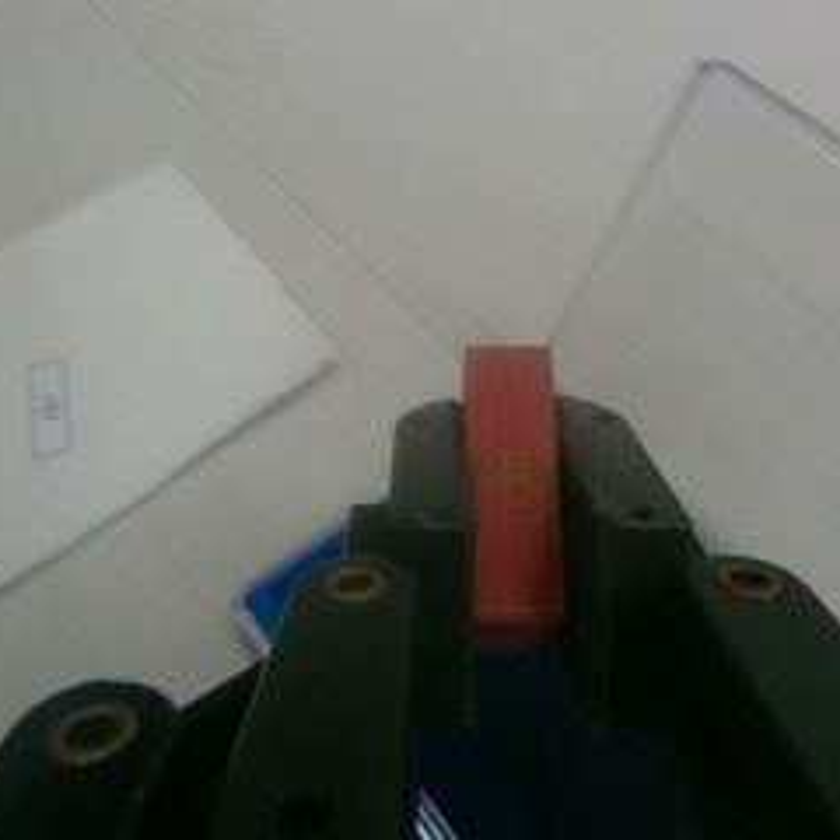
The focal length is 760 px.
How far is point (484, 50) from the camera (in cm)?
27.5
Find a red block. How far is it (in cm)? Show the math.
Location: (505, 372)
Endpoints: (507, 346), (520, 650)
Span in the image = sqrt((520 - 507)**2 + (650 - 346)**2) = 304 px
True span ~ 4.0 cm
Distance from the camera = focal length * true span / span in the image = 760 * 4.0 / 304 = 10.0 cm
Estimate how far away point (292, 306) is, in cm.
21.7
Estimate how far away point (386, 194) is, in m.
0.241
